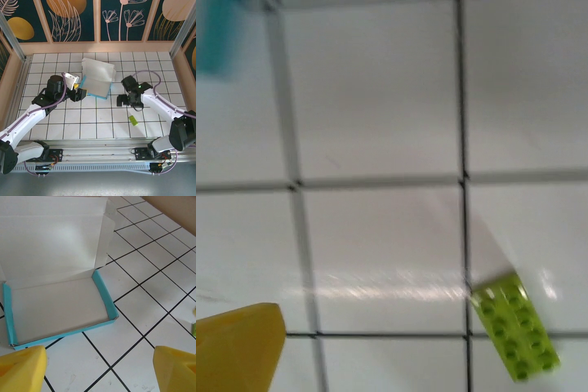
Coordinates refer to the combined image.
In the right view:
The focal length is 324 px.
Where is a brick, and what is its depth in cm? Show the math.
Position in the image: (516, 327)
Edge pixels: (488, 278), (538, 373)
Apparent span = sqrt((538 - 488)^2 + (373 - 278)^2) = 107 px
Physical span: about 6.5 cm
Depth = focal length * physical span / apparent span = 324 * 6.5 / 107 = 19.7 cm
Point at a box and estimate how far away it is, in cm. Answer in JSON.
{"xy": [217, 37], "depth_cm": 17.1}
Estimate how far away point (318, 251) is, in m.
0.198
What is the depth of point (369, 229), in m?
0.193
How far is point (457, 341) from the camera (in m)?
0.204
